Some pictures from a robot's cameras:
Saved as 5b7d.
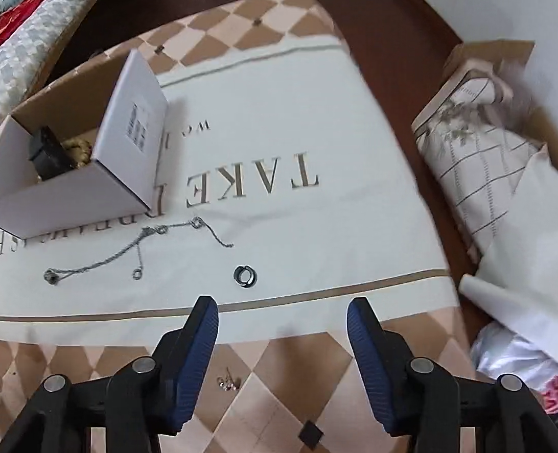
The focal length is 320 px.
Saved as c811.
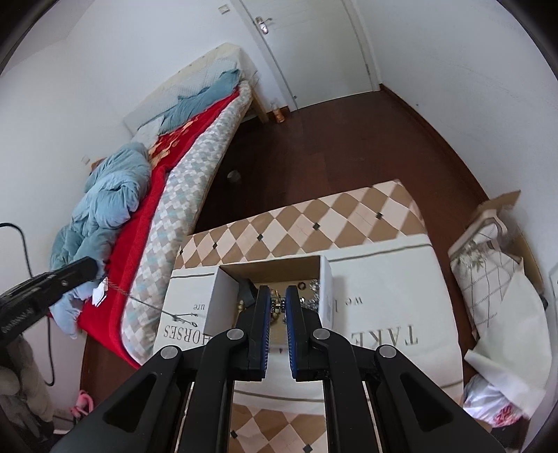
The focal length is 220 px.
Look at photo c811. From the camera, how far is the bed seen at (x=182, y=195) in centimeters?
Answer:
70.9
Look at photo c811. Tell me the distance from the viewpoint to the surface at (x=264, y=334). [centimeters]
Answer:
7.6
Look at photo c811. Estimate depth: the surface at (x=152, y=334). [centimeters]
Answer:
45.5
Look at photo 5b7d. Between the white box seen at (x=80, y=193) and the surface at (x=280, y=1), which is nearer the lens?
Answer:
white box seen at (x=80, y=193)
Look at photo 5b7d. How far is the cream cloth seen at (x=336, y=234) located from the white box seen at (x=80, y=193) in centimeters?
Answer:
17.7
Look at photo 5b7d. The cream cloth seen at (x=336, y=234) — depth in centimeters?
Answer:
19.4
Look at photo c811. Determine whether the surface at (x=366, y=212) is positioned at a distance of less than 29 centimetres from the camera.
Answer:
No.
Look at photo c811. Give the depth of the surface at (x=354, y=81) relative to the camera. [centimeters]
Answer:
151.8
